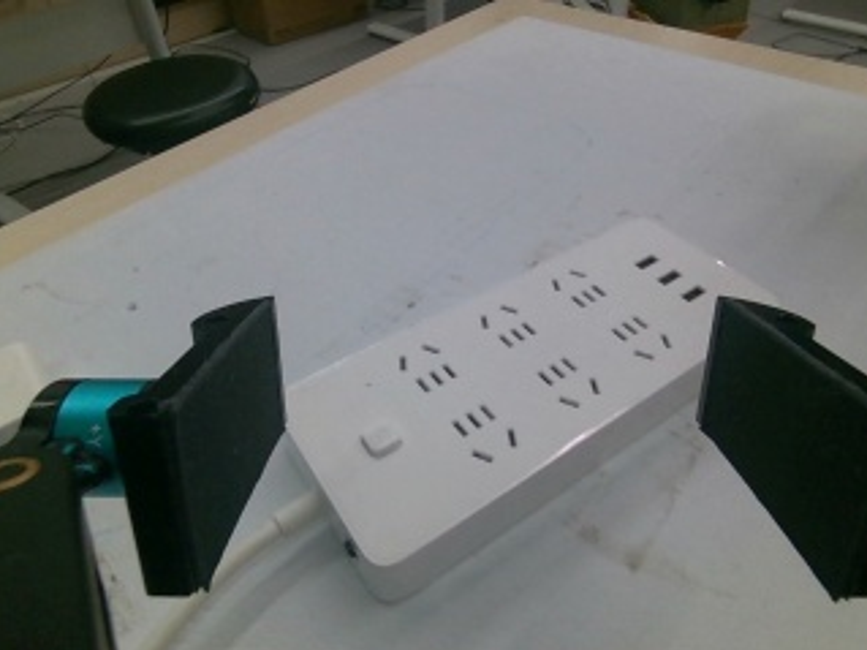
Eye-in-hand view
From the look of it, the power strip at [449, 428] is 220 millimetres from the camera.
The physical width of the power strip at [449, 428] comes out to 88 millimetres.
